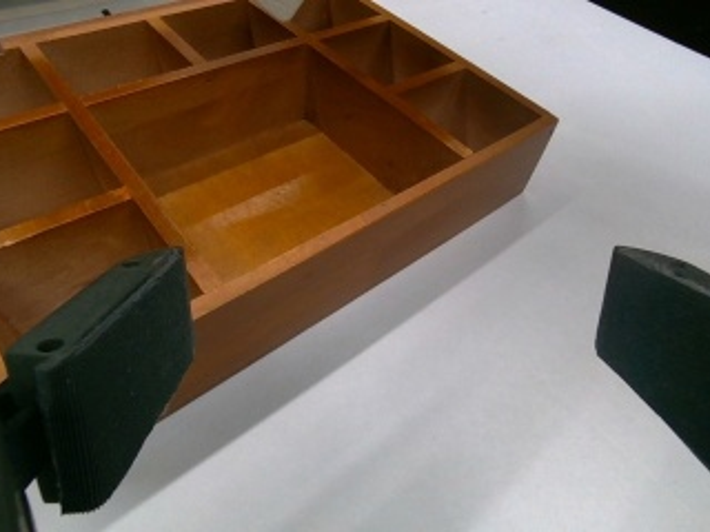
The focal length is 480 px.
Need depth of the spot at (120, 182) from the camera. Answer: 18 cm, roughly.
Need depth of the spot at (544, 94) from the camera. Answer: 36 cm, roughly.
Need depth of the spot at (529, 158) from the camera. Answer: 25 cm, roughly.
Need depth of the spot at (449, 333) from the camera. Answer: 22 cm, roughly.
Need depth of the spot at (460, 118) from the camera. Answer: 29 cm, roughly.
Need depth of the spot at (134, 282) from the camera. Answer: 7 cm, roughly.
